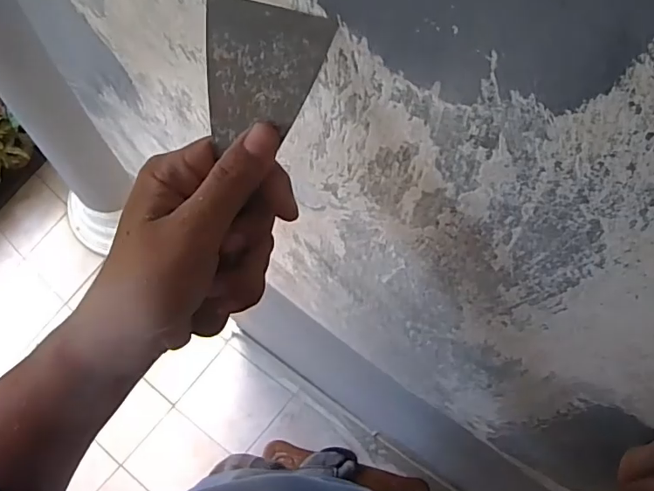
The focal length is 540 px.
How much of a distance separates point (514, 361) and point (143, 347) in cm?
27.4

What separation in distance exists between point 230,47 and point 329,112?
2.73 inches

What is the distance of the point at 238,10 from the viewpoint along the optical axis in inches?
8.38

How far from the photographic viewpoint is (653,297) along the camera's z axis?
0.213 m

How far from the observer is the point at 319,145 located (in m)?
0.310

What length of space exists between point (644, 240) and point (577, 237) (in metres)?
0.035

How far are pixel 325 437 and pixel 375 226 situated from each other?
4.733ft

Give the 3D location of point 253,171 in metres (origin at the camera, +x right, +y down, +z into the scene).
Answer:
(-0.032, -0.032, 0.229)

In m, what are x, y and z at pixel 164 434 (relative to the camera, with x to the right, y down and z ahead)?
(-0.521, 0.647, 1.661)

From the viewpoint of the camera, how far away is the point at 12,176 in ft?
6.142

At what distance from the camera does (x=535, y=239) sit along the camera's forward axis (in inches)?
9.55

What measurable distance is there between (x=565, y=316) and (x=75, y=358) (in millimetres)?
257

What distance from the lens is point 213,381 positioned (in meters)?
1.749

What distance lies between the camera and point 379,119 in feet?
0.816

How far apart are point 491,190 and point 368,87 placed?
0.237ft

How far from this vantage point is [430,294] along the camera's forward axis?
38.7 centimetres

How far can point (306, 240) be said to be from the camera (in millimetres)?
474

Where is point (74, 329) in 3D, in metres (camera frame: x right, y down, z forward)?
(-0.119, 0.044, 0.235)
